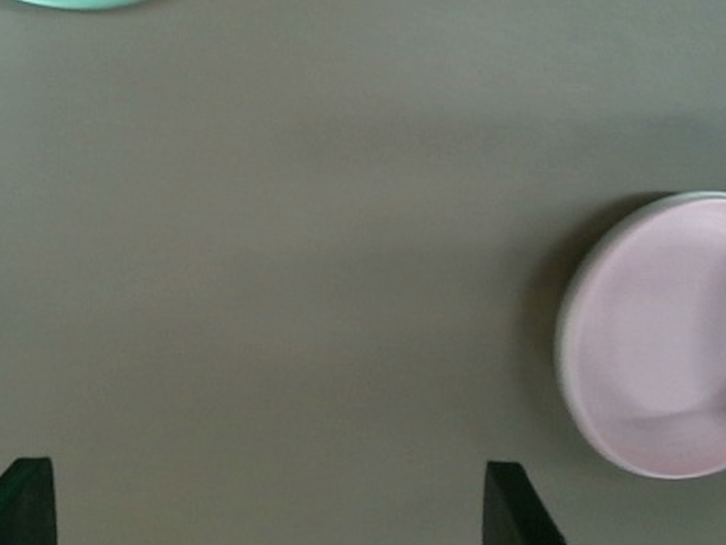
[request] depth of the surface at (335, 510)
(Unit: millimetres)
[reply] Its depth is about 525 millimetres.
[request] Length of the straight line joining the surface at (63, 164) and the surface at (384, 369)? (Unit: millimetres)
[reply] It comes to 249 millimetres.
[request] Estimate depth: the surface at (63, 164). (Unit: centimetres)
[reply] 42.5 centimetres.
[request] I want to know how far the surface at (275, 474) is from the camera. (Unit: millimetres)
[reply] Roughly 508 millimetres.
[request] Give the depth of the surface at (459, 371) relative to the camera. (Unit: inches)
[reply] 20.5 inches, roughly.
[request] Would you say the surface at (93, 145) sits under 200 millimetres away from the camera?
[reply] No.
